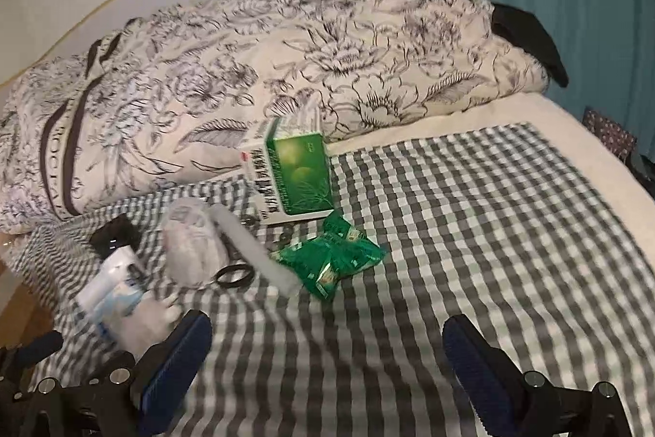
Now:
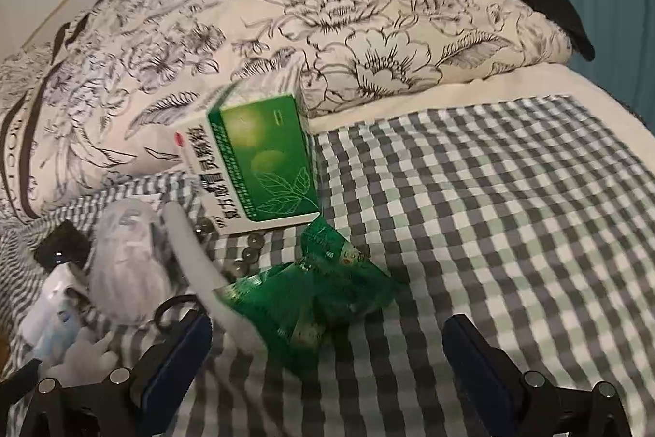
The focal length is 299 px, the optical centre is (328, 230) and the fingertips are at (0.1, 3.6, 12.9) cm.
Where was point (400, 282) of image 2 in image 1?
[385, 251]
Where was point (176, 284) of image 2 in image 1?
[228, 258]
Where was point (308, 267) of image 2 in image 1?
[327, 240]
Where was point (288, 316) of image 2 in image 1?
[315, 267]
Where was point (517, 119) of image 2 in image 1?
[479, 144]
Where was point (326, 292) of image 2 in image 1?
[338, 255]
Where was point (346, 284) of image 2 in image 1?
[351, 251]
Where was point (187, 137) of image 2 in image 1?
[250, 155]
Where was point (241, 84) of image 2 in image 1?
[281, 121]
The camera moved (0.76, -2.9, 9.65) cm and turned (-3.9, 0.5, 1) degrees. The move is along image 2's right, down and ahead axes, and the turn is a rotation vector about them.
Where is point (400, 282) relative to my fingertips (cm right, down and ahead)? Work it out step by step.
In image 1: (385, 251)
Lens distortion: small
With the camera's turn undone = (385, 251) rotated by (3.9, -0.5, -1) degrees = (382, 230)
Disparity in y = 230 − 282 = -52 px
Pixels from centre = 230 − 230 = 0 px
Depth = (focal length × move down − pixels from centre × move ahead) / disparity = (299 × (-2.9) − 0 × 9.65) / (-52) = (-867.1 − 0) / (-52) = -867.1 / (-52) = 16.7 cm
Right of the camera ≈ 4.2 cm
Down from the camera ≈ 3.0 cm
Offset = (right, down, depth) − fingertips = (4.2, 3.0, 16.7) − (0.1, 3.6, 12.9) = (4.1, -0.6, 3.8) cm
Between the fingers? no
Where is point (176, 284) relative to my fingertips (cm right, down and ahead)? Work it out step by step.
In image 1: (228, 258)
Lens distortion: too large to triangulate
Depth by eye ≈ 19.9 cm
Right of the camera ≈ -11.3 cm
Down from the camera ≈ 4.0 cm
Offset = (right, down, depth) − fingertips = (-11.3, 4.0, 19.9) − (0.1, 3.6, 12.9) = (-11.4, 0.4, 7.0) cm
Between the fingers? no
